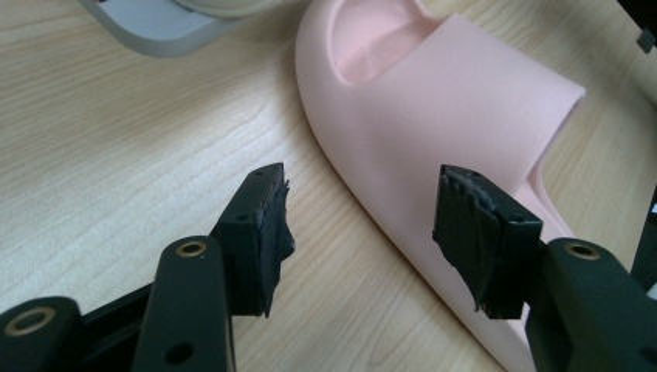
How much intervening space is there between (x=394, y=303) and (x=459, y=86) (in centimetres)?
10.8

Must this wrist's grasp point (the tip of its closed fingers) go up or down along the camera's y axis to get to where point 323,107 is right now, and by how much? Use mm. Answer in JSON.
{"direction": "up", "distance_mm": 40}

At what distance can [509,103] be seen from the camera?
139 mm

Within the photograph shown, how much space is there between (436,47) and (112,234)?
16.2cm

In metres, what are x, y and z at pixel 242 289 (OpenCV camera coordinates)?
(-0.020, 0.024, 0.078)

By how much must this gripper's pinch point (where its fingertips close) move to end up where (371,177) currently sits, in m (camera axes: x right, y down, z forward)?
(0.011, -0.006, 0.051)

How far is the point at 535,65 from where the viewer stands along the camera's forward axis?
0.498 feet

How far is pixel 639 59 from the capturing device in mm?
392

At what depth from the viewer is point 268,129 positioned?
173mm

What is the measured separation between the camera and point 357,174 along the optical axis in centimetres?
16.6

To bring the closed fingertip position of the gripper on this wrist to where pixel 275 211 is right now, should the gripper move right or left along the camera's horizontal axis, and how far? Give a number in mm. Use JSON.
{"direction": "left", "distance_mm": 24}

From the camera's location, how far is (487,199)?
82mm

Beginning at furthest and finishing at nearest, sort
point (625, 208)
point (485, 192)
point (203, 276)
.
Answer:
point (625, 208)
point (485, 192)
point (203, 276)

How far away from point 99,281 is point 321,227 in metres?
0.094

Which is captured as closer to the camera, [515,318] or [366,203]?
[515,318]

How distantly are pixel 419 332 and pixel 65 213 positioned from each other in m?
0.165

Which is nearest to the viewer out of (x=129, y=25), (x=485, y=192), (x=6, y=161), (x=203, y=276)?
(x=203, y=276)

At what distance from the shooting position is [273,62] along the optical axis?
18.8 cm

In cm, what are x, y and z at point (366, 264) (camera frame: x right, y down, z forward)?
(1.9, 3.9, 17.0)

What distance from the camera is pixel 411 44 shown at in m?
0.194

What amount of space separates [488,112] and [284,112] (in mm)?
100

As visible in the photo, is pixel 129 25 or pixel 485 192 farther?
pixel 129 25

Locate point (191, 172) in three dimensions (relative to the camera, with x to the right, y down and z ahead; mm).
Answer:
(-62, -6, 151)

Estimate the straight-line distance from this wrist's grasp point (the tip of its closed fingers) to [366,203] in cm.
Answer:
6.2

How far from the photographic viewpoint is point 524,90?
141 mm

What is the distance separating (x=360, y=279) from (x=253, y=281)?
0.323 feet

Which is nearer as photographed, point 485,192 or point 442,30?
point 485,192
